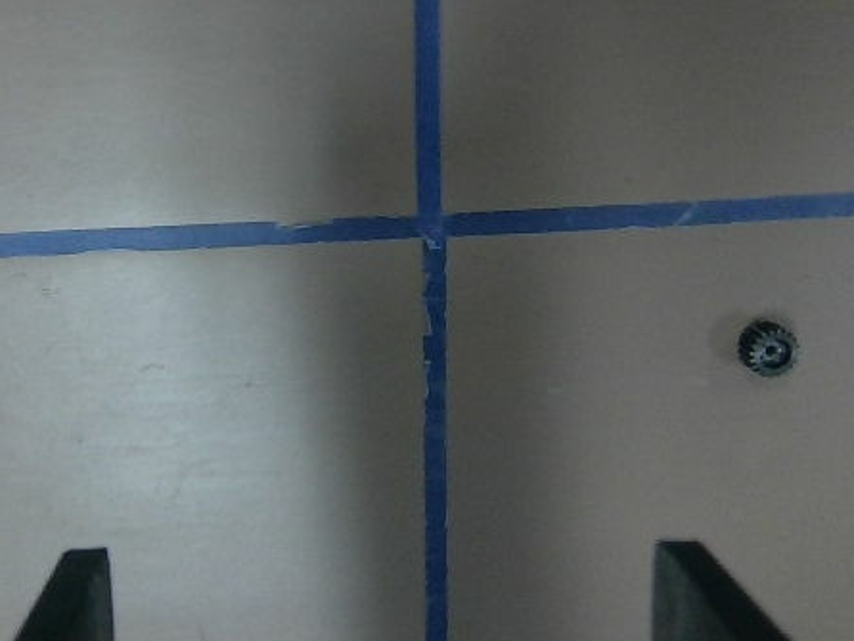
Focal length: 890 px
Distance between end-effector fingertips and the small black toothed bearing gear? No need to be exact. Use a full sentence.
The straight-line distance between the gripper tips and the small black toothed bearing gear is 28 cm.
